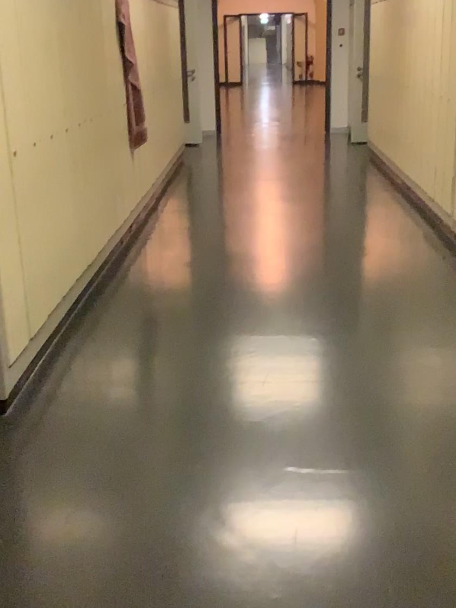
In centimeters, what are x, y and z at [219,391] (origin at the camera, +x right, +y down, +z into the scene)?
(-3, 36, 357)

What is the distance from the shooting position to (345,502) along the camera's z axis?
270 cm

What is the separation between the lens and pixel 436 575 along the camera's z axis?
2.31 metres

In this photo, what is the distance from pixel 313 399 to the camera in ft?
11.3

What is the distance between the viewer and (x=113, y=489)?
111 inches

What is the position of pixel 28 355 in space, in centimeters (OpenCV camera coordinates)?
(-86, 22, 374)

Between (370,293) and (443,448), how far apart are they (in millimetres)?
1852

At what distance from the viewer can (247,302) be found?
4711 millimetres

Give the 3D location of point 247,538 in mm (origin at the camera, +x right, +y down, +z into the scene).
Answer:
(59, 691, 2525)

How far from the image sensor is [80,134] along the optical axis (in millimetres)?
4775

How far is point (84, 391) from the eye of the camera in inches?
142

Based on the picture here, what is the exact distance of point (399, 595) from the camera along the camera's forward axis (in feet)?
7.33

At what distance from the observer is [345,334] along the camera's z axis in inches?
164
